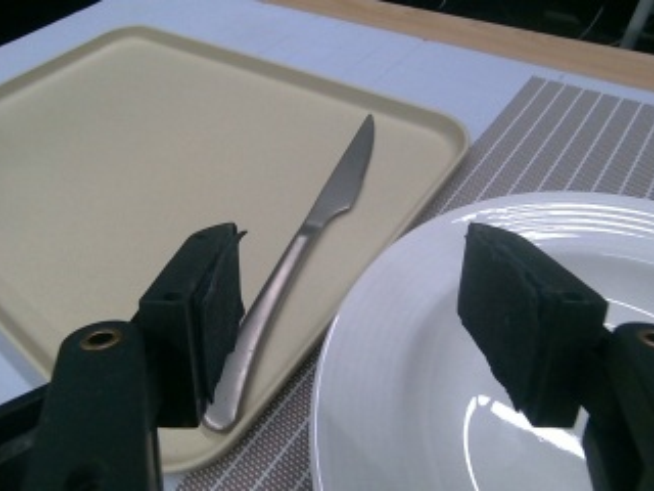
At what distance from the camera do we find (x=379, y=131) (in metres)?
0.30

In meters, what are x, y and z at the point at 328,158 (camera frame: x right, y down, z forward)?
(0.001, -0.057, 0.290)

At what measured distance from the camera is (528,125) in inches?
11.81

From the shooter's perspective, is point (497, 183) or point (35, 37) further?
point (35, 37)

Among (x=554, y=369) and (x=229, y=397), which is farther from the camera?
(x=229, y=397)

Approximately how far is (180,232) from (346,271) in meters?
0.10

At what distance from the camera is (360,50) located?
390 millimetres

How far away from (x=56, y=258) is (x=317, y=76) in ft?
0.72

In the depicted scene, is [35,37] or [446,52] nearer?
[446,52]

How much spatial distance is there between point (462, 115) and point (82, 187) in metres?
0.27

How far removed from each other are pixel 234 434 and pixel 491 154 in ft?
0.73

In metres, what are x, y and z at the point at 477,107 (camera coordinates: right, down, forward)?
(0.107, -0.098, 0.318)

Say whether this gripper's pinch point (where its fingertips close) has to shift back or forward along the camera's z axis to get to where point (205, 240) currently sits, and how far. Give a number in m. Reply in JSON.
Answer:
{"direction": "back", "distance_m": 0.022}

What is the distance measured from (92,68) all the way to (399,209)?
0.33 metres

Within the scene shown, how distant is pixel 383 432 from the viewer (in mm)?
150

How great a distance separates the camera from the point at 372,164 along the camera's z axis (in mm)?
282

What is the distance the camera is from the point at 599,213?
199mm

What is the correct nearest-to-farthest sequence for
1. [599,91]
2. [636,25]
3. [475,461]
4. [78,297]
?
[475,461], [78,297], [599,91], [636,25]

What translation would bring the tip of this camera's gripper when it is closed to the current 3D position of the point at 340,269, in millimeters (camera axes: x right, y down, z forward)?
(1, 6, 115)

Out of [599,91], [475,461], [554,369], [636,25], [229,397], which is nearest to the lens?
[554,369]

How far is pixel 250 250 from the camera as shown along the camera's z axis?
0.24 metres

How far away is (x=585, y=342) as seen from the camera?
0.242 feet

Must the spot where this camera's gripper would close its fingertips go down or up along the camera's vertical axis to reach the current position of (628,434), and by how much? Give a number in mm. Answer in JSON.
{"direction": "down", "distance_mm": 21}

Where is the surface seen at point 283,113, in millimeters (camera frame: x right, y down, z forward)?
(-33, -98, 329)

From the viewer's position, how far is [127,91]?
37.1cm

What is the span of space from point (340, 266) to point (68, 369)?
0.569 ft

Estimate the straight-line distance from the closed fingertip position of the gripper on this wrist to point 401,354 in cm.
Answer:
7.0
